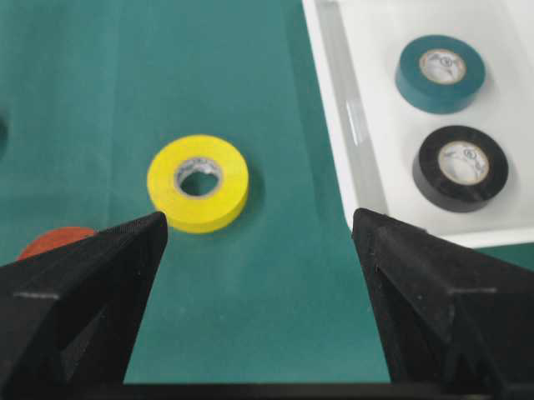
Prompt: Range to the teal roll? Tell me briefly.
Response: Estimated at 442 mm.

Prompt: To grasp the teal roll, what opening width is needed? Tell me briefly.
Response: Roughly 66 mm.

